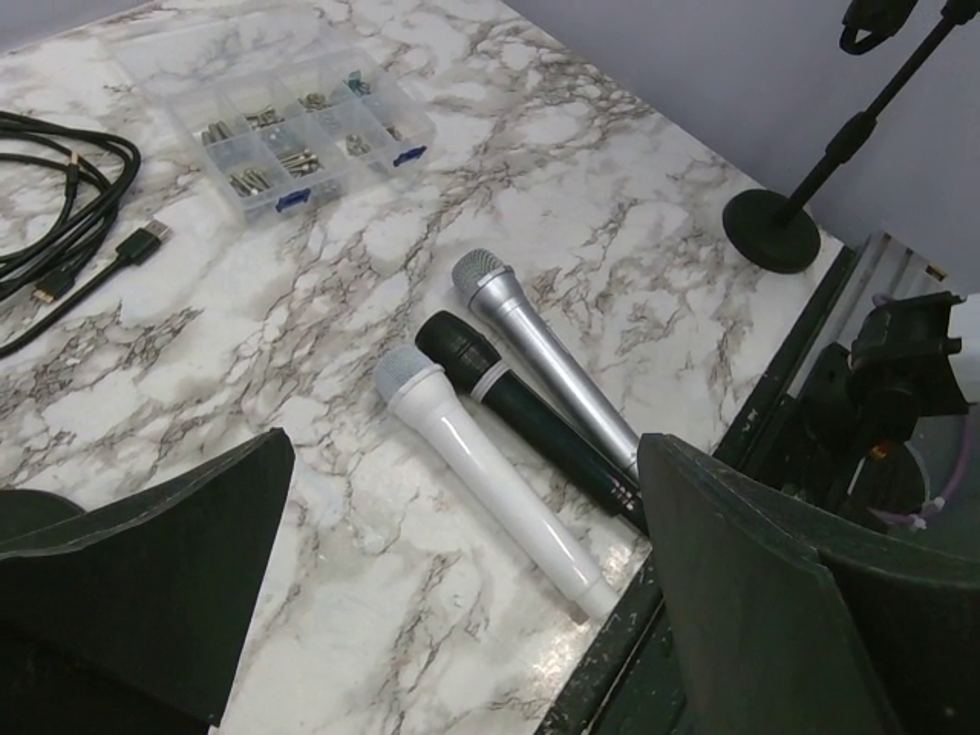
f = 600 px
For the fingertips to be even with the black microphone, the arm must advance 21.2 centimeters.
